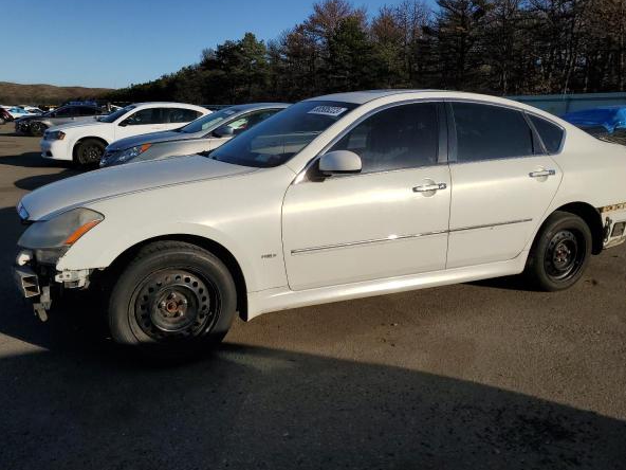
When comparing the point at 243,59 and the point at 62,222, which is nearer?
the point at 62,222

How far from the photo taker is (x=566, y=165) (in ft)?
14.3

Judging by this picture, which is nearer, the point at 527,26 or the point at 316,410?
the point at 316,410

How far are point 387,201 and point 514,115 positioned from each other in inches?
59.5

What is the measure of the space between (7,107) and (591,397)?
48832mm

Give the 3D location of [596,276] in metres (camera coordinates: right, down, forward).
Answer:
(2.67, 0.39, 5.08)

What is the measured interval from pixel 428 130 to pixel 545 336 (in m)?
1.68

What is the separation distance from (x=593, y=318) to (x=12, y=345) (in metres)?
4.18

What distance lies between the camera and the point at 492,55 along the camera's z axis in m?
43.0

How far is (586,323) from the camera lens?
4.04 m

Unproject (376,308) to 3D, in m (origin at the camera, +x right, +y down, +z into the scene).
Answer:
(0.51, 0.58, 4.31)

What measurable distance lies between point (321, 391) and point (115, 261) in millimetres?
1418

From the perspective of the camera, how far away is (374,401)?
2.99 metres

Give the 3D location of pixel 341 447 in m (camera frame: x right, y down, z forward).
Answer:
(0.13, 1.02, 2.59)

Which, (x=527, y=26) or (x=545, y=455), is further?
(x=527, y=26)

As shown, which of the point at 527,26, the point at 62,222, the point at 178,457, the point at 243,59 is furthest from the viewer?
the point at 243,59

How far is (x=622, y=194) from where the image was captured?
468 cm

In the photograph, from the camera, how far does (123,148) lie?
920cm

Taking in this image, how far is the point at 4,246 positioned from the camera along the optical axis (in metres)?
6.09

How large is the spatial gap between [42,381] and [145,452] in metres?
1.02

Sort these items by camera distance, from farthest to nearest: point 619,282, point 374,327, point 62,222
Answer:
point 619,282 > point 374,327 > point 62,222

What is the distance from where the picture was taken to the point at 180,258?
3207 millimetres

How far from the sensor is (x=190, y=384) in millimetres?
3173
